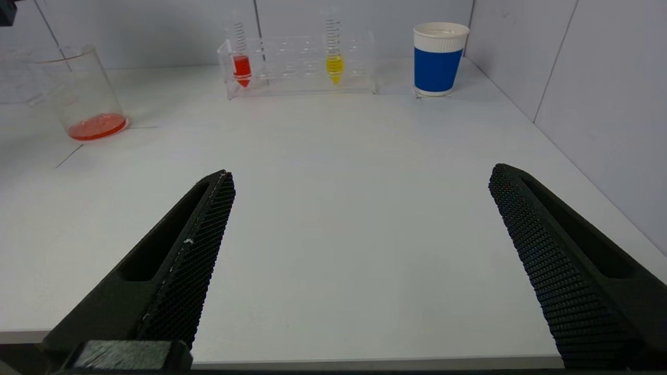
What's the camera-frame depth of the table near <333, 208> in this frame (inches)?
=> About 12.8 inches.
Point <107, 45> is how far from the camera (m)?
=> About 0.662 metres.
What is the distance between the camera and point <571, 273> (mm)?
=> About 80 millimetres.
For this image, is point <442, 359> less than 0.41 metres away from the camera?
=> Yes.
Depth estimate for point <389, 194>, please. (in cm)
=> About 34.0 centimetres.
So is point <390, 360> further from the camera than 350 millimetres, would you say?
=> No.
